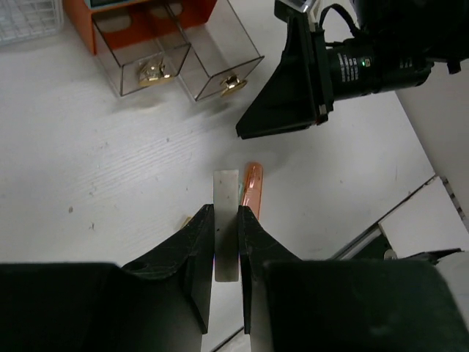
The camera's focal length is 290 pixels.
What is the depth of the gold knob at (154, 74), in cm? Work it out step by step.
Physical span: about 2.6 cm
Opposite edges: (152, 60), (156, 83)
Span in pixels = sqrt((156 - 152)^2 + (83 - 60)^2) = 23 px
Depth = focal length * physical span / span in pixels = 290 * 2.6 / 23 = 32.8 cm
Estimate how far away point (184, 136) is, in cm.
35.6
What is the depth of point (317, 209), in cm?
41.4
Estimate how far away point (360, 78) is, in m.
0.284
